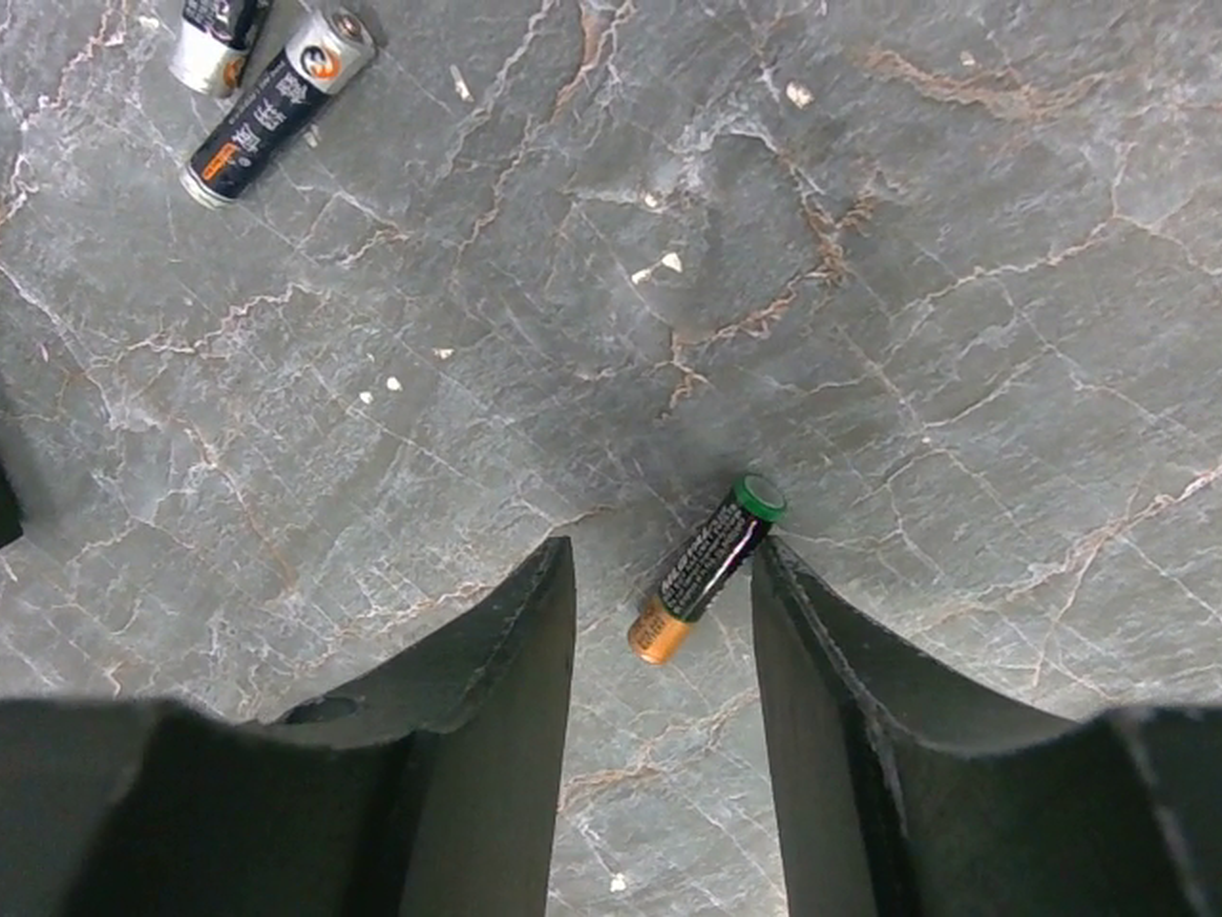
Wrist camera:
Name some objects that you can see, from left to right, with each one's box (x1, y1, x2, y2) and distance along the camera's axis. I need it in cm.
black and white battery: [181, 10, 376, 208]; 12.6 cm
black and orange battery: [628, 474, 787, 665]; 14.5 cm

